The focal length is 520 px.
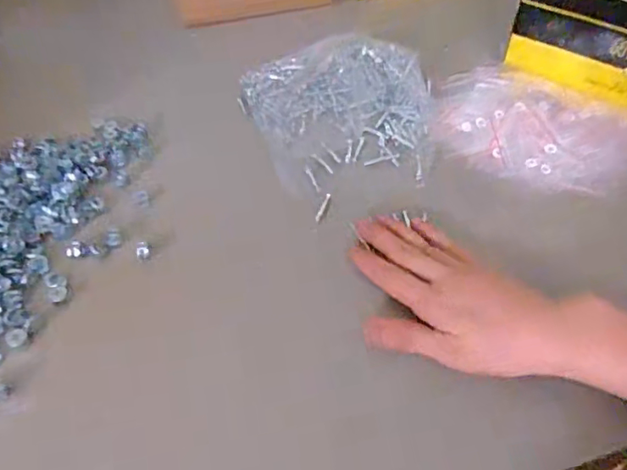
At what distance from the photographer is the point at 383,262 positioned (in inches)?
16.12

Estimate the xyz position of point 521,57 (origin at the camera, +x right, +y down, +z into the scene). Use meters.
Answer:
(0.226, -0.192, 0.560)

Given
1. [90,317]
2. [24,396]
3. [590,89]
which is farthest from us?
[590,89]

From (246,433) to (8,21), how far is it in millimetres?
576

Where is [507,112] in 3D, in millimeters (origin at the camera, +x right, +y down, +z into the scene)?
(193, -122, 512)

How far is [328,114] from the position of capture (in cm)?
55.2

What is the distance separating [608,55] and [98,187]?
51.2cm

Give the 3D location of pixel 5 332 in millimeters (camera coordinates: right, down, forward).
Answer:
(-231, 74, 399)

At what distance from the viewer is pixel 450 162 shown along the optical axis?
0.498m

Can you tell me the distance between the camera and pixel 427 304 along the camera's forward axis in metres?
0.373

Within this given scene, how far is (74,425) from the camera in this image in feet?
1.334

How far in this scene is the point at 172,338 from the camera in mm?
469

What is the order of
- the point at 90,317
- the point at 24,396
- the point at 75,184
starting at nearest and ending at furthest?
the point at 24,396, the point at 90,317, the point at 75,184

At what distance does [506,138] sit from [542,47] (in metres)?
0.129

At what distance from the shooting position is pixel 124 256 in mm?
456

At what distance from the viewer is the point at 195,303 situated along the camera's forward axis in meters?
0.484

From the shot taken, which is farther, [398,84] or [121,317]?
[398,84]

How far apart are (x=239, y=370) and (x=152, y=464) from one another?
0.354 feet

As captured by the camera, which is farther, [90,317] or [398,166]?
[398,166]

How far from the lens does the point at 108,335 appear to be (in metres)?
0.436

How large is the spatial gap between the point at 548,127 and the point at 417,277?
9.15 inches

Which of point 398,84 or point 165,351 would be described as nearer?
point 165,351

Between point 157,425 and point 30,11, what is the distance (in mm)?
537
